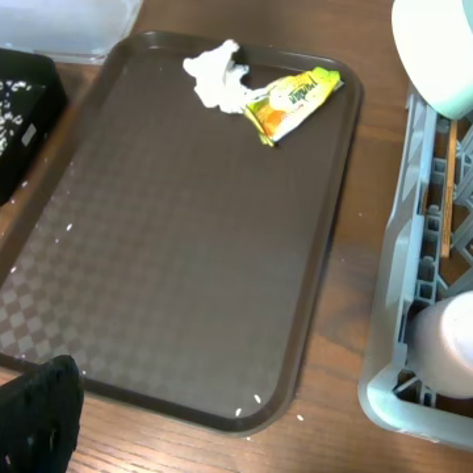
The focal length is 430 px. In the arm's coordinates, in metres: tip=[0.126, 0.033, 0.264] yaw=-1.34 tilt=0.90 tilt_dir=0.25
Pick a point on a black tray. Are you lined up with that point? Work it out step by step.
Black tray: at (153, 275)
Where the gripper would land if lowered vertically: (293, 433)
Offset right in the picture ≈ -0.129 m
Offset up in the picture ≈ 0.132 m
Picture right, in the arm's axes = (cos(yaw), sin(yaw)) = (cos(-1.34), sin(-1.34)) = (0.229, -0.973)
Picture up, in the arm's axes = (-sin(yaw), cos(yaw)) = (0.973, 0.229)
Move = offset right × picture right + offset up × picture up = -0.129 × (0.229, -0.973) + 0.132 × (0.973, 0.229) = (0.099, 0.156) m
New position = tip + move = (0.126, 0.033) + (0.099, 0.156) = (0.225, 0.189) m
Length of the move = √(0.099² + 0.156²) = 0.185 m
Lined up (within 0.02 m)? 0.185 ≥ 0.02, so no
